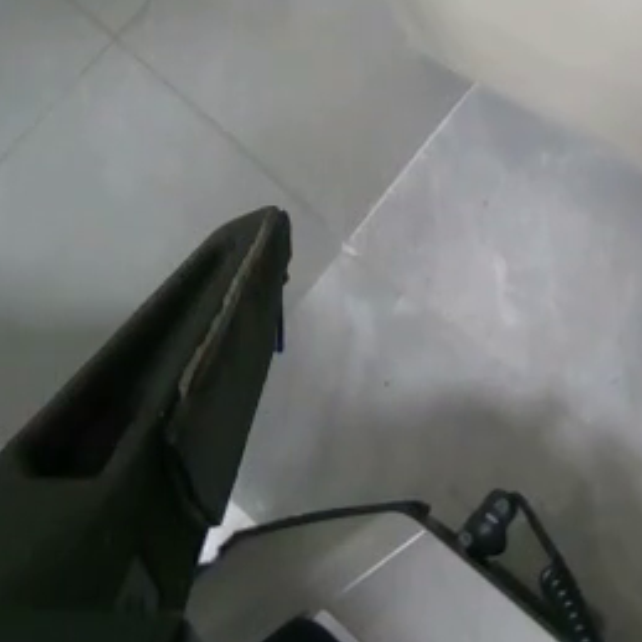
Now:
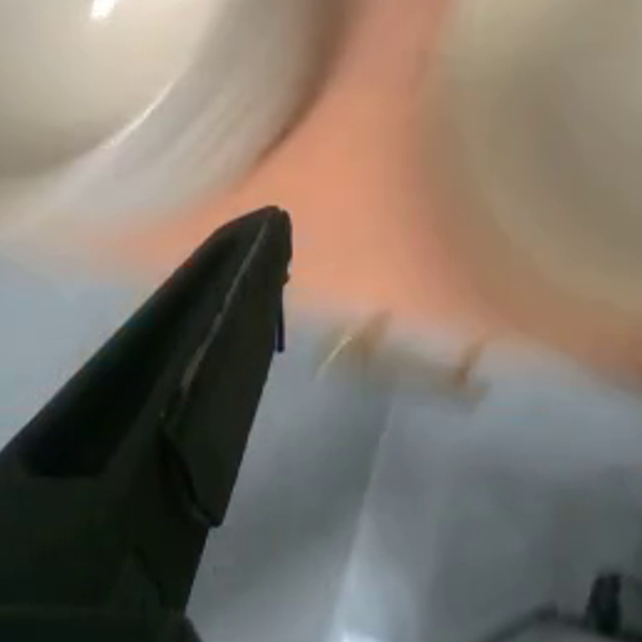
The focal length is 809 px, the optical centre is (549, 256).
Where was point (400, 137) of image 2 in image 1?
out of view
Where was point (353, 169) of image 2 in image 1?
out of view
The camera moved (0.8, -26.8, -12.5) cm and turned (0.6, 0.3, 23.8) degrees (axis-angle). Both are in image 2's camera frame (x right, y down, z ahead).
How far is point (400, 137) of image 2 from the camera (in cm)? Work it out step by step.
Same point in image 1: out of view, so can't triangulate
Depth by eye ≈ 28.0 cm
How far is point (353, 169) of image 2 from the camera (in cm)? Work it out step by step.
Same point in image 1: out of view, so can't triangulate
Depth by eye ≈ 28.2 cm
